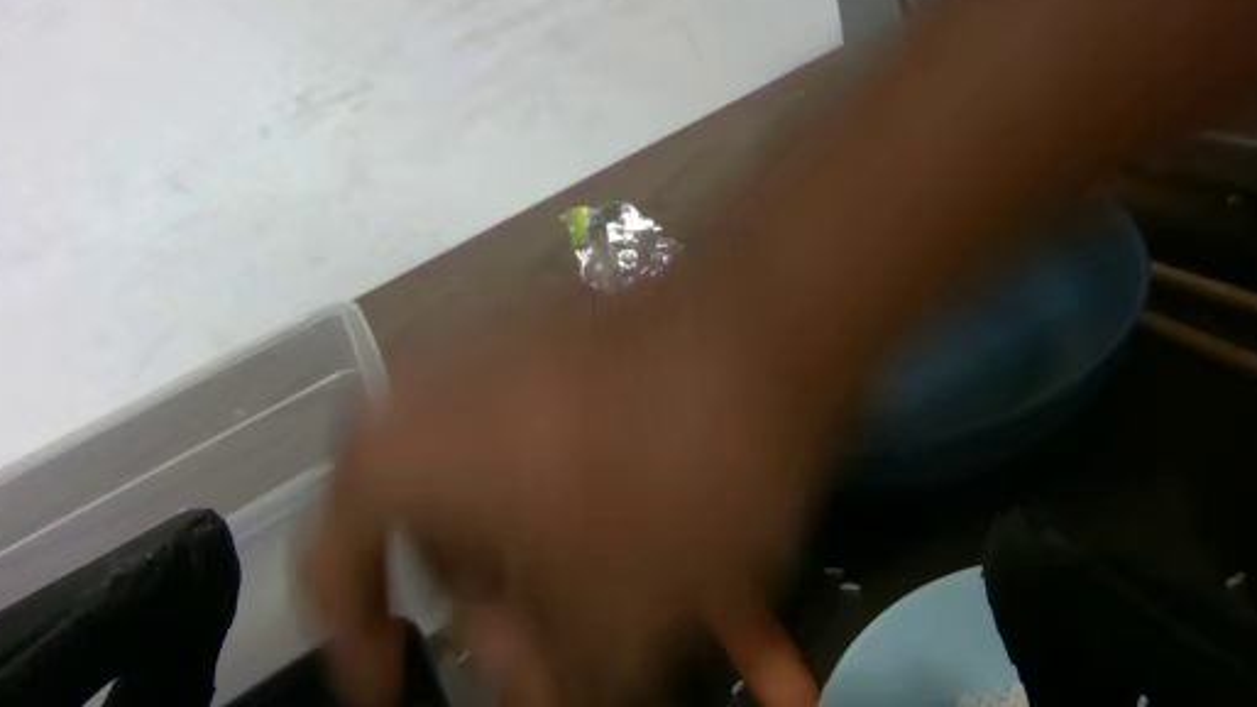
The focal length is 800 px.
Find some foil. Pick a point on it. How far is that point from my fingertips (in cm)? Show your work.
Where the fingertips would meet: pixel (606, 549), depth ≈ 9.5 cm
Foil: pixel (622, 245), depth ≈ 46.7 cm
Forward = object depth - fingertip depth = 46.7 - 9.5 = 37.2 cm
Right of the fingertips ≈ 0.6 cm
Down from the fingertips ≈ -4.7 cm
Straight-line distance = √(forward² + right² + down²) = √(37.2² + 0.6² + (-4.7)²) = 37.5 cm
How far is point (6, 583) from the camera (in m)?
0.347
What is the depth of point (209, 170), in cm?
54.2
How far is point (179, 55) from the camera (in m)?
0.514
